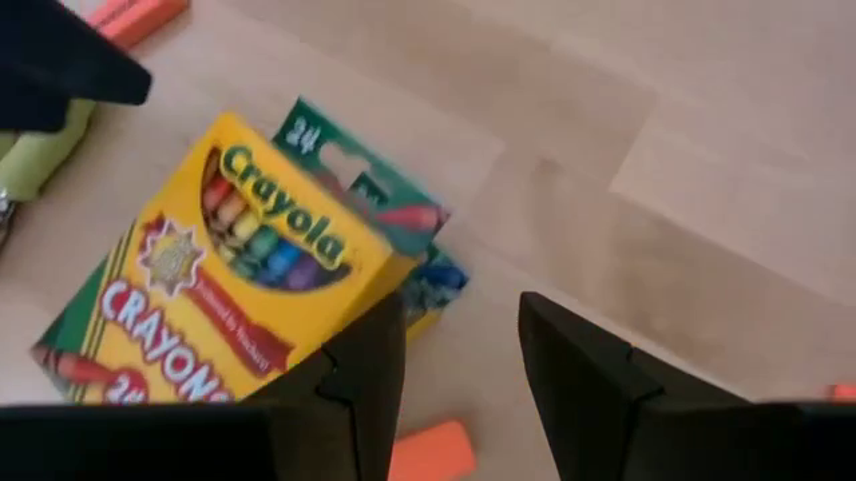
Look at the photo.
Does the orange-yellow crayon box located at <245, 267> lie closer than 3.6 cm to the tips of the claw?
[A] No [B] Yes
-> A
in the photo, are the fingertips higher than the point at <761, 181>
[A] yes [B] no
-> B
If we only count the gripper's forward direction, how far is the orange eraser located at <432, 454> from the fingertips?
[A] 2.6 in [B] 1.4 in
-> B
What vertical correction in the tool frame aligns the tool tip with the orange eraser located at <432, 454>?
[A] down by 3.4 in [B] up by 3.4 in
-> A
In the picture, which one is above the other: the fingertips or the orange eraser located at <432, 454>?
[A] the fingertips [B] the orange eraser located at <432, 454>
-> A
